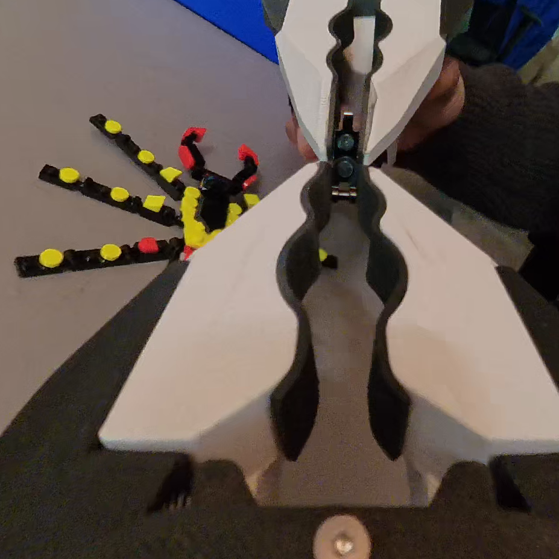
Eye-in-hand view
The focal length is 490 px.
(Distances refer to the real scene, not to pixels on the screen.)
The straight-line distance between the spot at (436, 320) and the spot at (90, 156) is 24.5 centimetres.
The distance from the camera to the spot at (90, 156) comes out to 27.6 centimetres.
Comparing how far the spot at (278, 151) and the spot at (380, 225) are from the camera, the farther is the spot at (278, 151).
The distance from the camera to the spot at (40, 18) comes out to 33.2 centimetres.
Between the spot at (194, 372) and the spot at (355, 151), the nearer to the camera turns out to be the spot at (194, 372).
